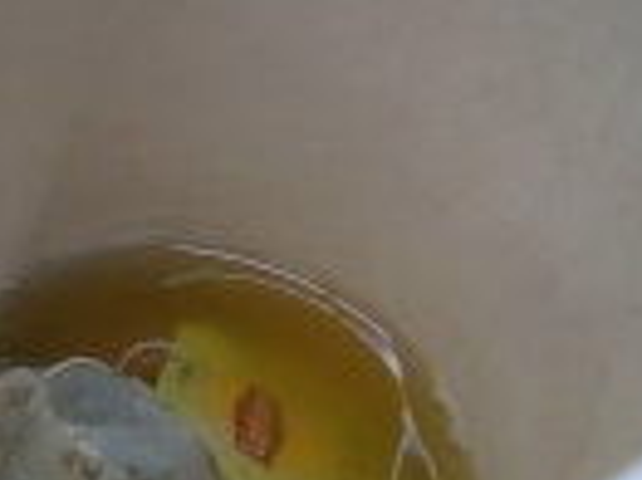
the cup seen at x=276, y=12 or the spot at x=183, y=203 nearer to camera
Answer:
The cup seen at x=276, y=12 is nearer.
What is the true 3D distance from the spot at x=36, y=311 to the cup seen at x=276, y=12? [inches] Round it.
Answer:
2 inches or so.
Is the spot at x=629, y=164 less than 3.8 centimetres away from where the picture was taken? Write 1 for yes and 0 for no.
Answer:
0
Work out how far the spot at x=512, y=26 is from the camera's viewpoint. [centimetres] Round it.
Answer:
The camera is 9 centimetres from the spot at x=512, y=26.
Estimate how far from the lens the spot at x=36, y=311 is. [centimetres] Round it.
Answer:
13 centimetres or so.
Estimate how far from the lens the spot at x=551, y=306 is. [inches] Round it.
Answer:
4 inches or so.
